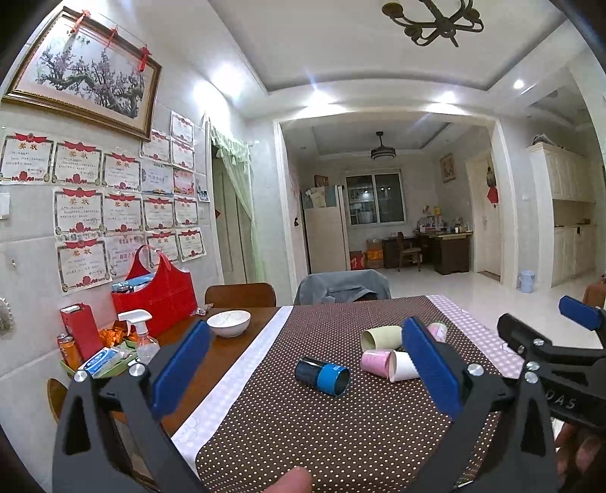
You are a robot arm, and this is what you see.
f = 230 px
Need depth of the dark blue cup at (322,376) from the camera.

0.431 metres

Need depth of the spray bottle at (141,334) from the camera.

0.444 metres

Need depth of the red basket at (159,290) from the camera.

0.836 metres

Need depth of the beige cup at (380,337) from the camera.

0.542 metres

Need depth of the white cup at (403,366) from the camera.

0.416 metres

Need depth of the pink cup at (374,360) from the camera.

0.467 metres

